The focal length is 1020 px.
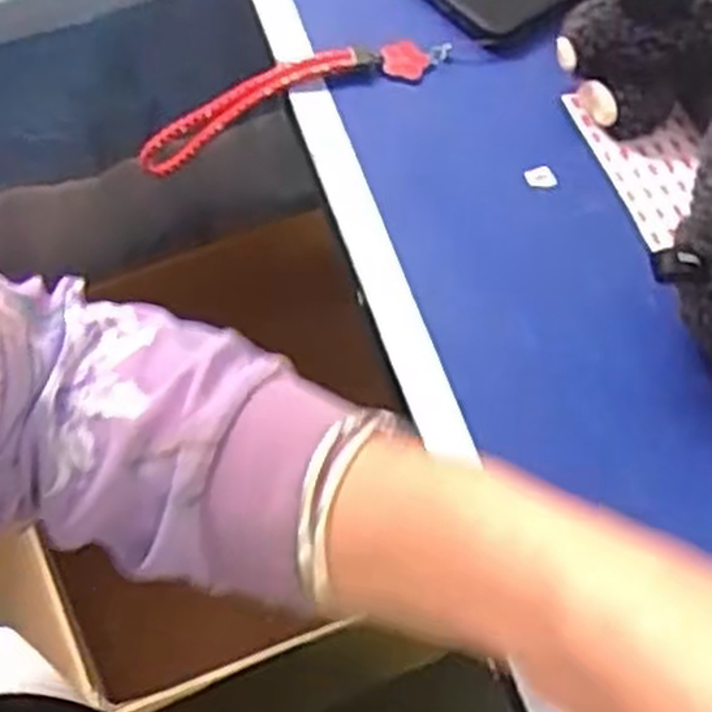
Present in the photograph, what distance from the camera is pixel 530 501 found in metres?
0.300

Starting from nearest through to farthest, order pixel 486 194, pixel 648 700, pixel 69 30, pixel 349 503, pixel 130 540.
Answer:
1. pixel 648 700
2. pixel 349 503
3. pixel 130 540
4. pixel 486 194
5. pixel 69 30

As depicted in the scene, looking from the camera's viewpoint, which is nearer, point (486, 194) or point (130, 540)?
point (130, 540)

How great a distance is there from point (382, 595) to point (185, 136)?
273 mm

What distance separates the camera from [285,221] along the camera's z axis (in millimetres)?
764

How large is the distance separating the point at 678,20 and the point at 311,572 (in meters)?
0.303

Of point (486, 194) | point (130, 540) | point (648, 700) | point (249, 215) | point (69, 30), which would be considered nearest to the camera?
point (648, 700)

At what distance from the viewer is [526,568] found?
28.6 centimetres

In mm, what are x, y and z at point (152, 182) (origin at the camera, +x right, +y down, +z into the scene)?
(-141, -119, 692)

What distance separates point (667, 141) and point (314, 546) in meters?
0.286

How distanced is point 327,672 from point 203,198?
0.334m

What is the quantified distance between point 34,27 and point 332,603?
0.388 metres

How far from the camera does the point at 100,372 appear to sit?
362 millimetres

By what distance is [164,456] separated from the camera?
349mm

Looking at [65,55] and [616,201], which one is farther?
[65,55]

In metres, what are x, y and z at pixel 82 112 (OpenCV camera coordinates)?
(-0.172, -0.152, 0.625)

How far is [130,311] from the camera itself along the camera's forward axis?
38.3cm

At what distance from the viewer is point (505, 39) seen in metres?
0.513

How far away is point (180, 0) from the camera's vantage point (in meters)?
0.577

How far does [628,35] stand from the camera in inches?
18.61

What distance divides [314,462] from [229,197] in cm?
43.6

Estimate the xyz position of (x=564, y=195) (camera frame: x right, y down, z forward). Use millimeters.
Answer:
(97, -75, 485)
